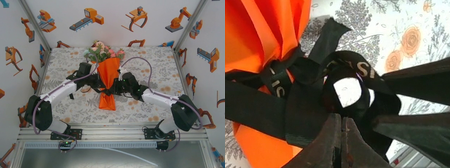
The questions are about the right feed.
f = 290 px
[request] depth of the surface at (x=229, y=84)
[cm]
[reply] 18.7
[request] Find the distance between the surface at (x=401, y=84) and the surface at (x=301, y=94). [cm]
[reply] 6.5
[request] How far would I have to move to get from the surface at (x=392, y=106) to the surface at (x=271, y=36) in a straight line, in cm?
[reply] 8.7
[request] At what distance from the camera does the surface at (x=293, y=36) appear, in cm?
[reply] 19.7
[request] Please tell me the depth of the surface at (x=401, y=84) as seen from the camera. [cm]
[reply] 18.3
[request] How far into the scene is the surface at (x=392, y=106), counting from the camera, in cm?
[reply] 17.9
